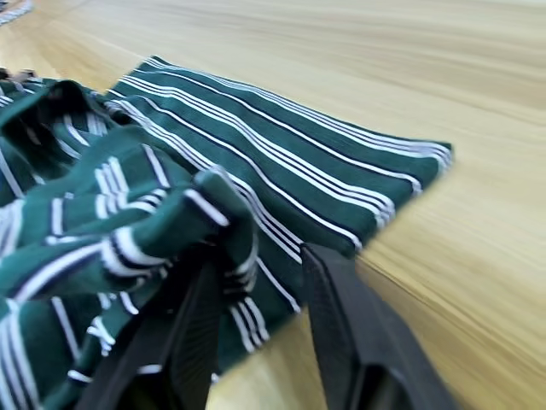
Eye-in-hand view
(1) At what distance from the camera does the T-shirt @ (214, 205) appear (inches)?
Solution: 2.9 in
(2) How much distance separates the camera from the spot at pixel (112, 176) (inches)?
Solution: 4.6 in
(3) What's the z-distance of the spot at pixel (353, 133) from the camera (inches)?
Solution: 5.9 in
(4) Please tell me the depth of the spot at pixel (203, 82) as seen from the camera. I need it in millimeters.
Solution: 227 mm
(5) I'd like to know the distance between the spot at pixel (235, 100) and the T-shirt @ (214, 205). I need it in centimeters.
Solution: 15.0 cm
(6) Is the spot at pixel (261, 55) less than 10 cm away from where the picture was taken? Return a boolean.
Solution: false
